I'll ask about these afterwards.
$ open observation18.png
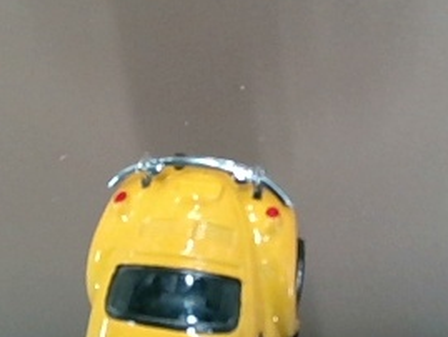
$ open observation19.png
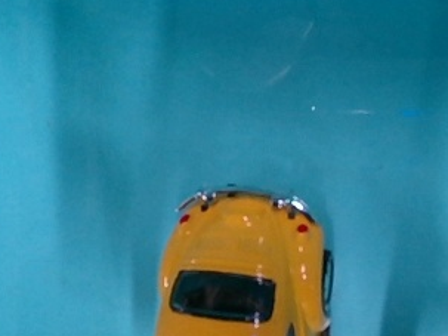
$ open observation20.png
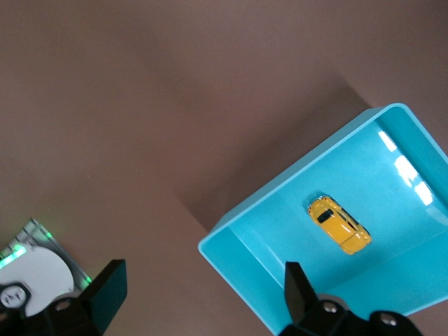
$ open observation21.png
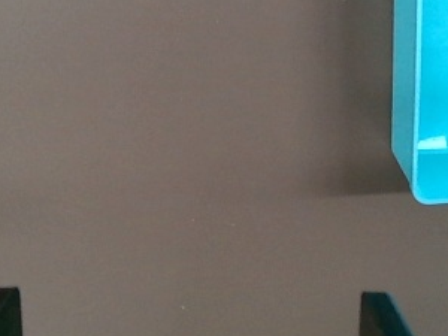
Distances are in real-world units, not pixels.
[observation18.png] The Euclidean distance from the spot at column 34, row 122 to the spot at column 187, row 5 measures 8.3 cm.
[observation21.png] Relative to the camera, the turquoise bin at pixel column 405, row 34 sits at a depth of 47.6 cm.
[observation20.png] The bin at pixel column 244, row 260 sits 46.4 cm from the camera.
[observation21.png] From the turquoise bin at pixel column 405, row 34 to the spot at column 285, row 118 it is 15.0 cm.
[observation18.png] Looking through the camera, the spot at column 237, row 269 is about 12.6 cm away.
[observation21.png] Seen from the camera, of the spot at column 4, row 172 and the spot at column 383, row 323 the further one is the spot at column 4, row 172.
